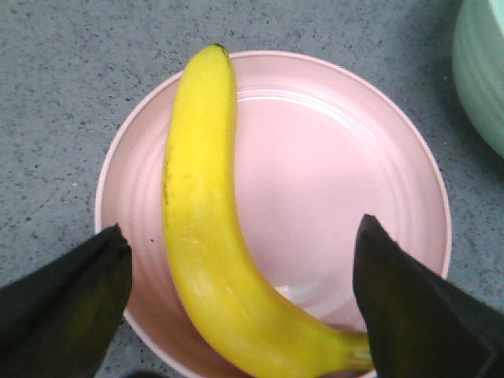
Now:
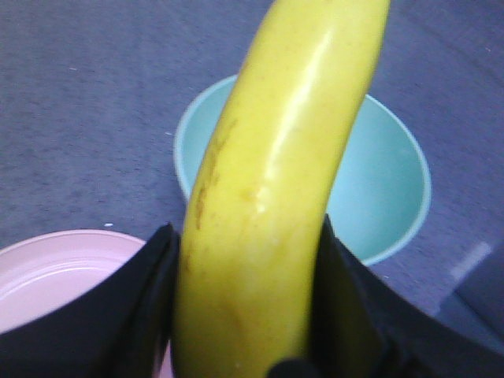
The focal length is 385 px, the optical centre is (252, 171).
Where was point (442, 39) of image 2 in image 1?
out of view
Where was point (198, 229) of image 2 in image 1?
moved
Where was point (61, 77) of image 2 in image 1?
out of view
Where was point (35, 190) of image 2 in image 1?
[256, 19]
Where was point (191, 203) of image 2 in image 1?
moved
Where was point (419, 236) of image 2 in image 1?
out of view
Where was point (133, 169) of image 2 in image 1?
[363, 19]
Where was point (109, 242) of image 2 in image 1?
[348, 97]
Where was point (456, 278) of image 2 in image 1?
out of view
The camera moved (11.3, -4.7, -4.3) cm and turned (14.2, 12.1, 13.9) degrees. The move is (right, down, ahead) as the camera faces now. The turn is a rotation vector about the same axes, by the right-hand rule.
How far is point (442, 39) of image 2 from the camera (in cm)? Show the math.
Match in image 1: out of view, so can't triangulate
Depth by eye ≈ 63.3 cm
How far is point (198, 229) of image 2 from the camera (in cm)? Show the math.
Match in image 1: it moved, so can't triangulate
Depth by eye ≈ 10.2 cm
